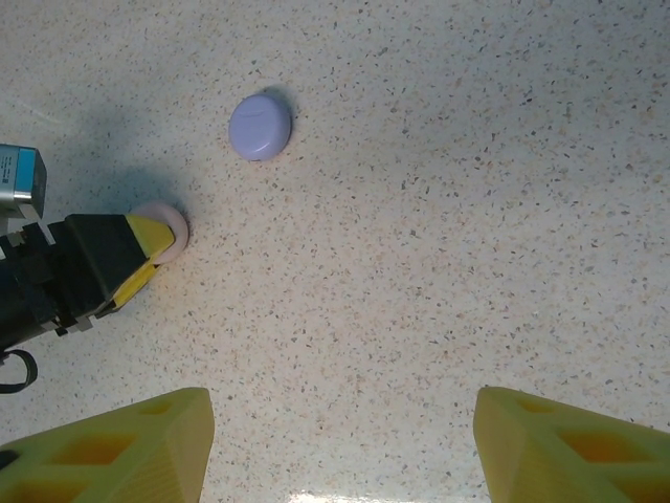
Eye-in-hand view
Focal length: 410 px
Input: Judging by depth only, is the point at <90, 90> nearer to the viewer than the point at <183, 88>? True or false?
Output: False.
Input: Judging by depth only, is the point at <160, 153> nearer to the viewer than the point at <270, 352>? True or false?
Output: False.
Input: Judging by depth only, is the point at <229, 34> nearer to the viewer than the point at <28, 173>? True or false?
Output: False.
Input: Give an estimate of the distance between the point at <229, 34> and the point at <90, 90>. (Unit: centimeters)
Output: 17.4 centimetres.
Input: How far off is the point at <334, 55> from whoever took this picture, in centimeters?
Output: 29.6 centimetres.
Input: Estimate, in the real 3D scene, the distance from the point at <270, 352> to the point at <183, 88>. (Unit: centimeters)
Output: 23.9 centimetres.
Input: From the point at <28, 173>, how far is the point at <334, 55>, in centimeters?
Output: 22.5 centimetres.
